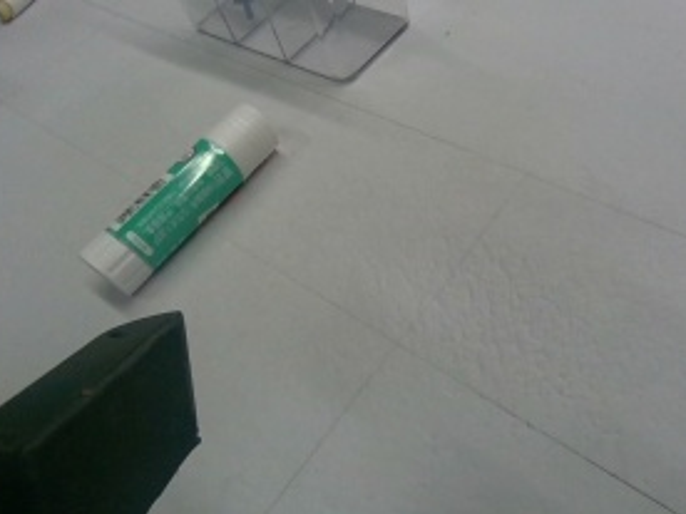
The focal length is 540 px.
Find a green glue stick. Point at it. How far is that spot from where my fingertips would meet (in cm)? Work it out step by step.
Where the fingertips would meet: at (451, 328), depth: about 11.2 cm
Green glue stick: at (152, 229), depth: about 21.8 cm
Forward = object depth - fingertip depth = 21.8 - 11.2 = 10.6 cm
Right of the fingertips: about -11.3 cm
Down from the fingertips: about -3.4 cm
Total distance = sqrt(forward^2 + right^2 + down^2) = sqrt(10.6^2 + (-11.3)^2 + (-3.4)^2) = 15.9 cm
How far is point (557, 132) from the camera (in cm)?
23.7
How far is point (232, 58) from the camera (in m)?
0.30
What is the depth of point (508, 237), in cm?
21.3
